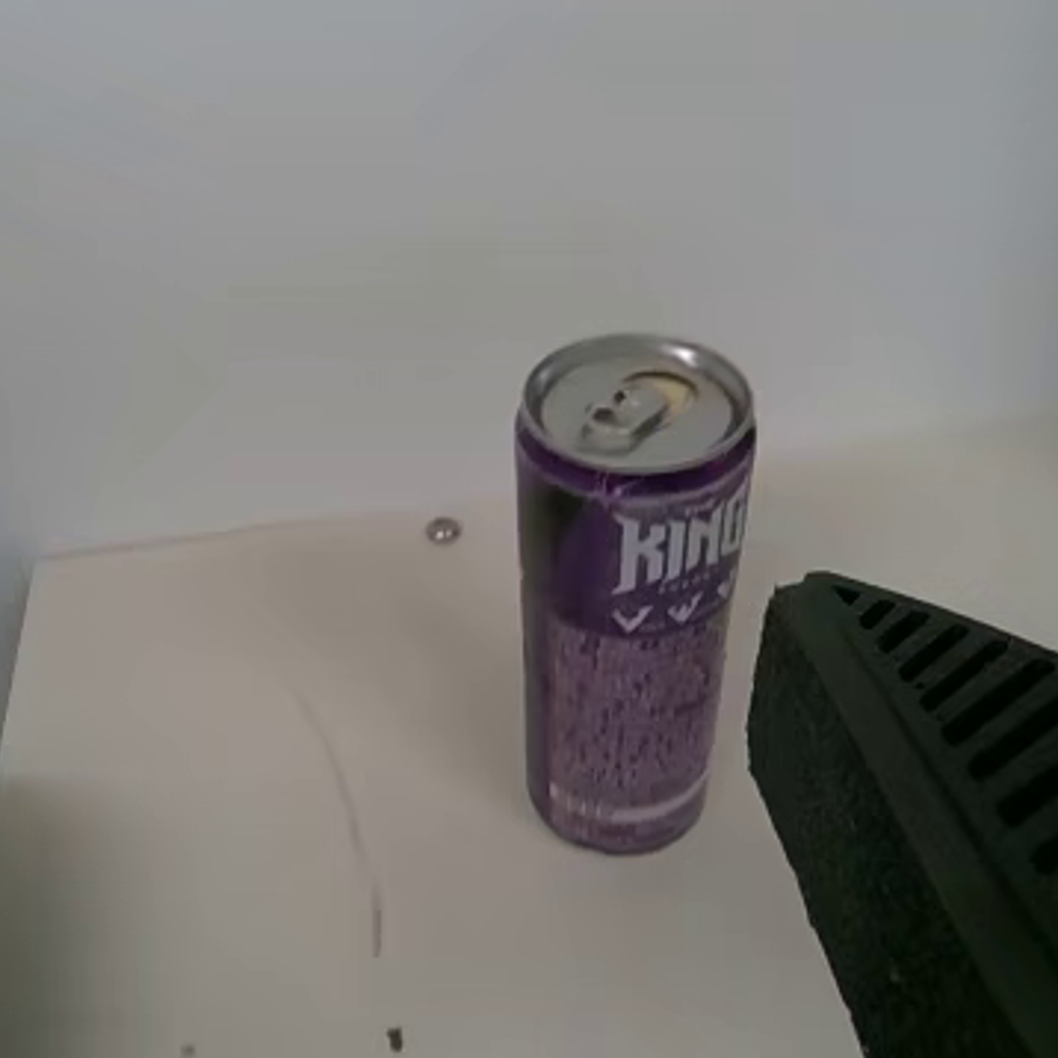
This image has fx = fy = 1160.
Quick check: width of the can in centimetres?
5.2 cm
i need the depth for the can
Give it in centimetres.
26.7 cm
